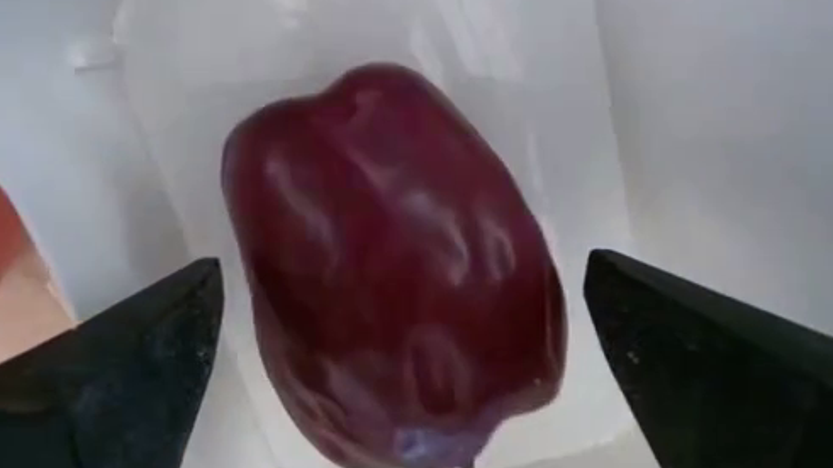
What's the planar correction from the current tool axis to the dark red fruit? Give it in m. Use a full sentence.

For a straight-on approach to the dark red fruit, shift the end effector 0.002 meters left and 0.010 meters up.

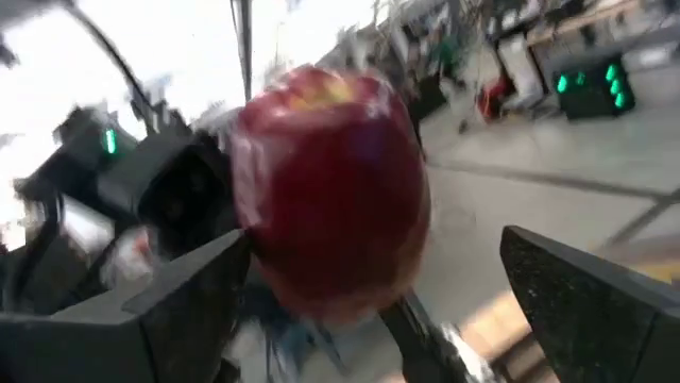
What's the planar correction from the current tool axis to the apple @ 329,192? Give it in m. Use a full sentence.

For a straight-on approach to the apple @ 329,192, shift the end effector 0.013 meters left and 0.019 meters up.

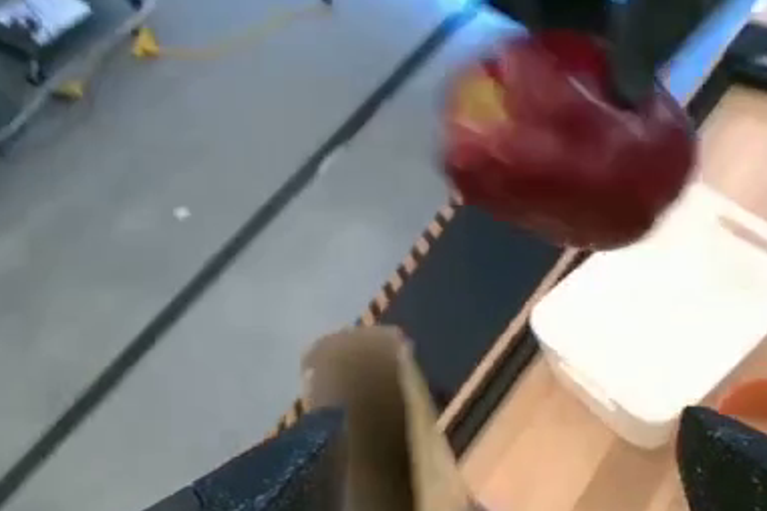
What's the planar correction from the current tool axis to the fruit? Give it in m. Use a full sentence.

For a straight-on approach to the fruit, shift the end effector 0.026 meters right and 0.038 meters up.

